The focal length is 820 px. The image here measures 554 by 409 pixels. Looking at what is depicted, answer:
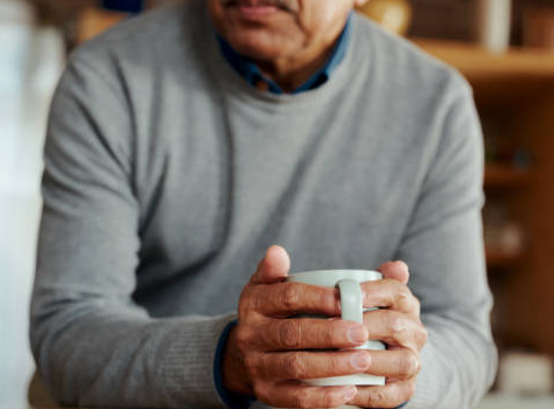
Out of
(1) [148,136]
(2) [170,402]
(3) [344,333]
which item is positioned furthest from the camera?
(1) [148,136]

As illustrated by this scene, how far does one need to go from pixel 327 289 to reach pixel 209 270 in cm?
45

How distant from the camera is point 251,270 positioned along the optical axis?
1.18 meters

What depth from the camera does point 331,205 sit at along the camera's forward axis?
1.21 m

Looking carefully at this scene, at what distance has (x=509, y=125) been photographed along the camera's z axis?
10.9 feet

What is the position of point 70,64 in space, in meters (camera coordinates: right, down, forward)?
(-0.30, -0.20, 1.18)

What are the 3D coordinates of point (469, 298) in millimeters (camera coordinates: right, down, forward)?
(269, 131, 1132)

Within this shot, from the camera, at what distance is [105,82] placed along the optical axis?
1.17 metres

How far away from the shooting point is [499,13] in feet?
9.31

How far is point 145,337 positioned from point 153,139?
1.18 ft

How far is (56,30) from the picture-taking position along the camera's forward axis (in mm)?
2761

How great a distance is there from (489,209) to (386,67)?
2035 mm

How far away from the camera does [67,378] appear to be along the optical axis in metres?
0.97

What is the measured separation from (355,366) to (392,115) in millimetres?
608

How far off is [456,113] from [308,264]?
1.08ft

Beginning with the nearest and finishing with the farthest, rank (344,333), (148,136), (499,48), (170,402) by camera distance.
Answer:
(344,333) < (170,402) < (148,136) < (499,48)

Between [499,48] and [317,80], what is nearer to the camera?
[317,80]

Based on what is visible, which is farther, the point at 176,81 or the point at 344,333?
the point at 176,81

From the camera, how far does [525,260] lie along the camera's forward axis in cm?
303

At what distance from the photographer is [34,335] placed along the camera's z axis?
1032mm

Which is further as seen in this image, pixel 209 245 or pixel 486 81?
pixel 486 81

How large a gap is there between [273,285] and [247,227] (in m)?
0.42

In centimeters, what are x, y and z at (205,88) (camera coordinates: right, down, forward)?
(-11, -17, 123)
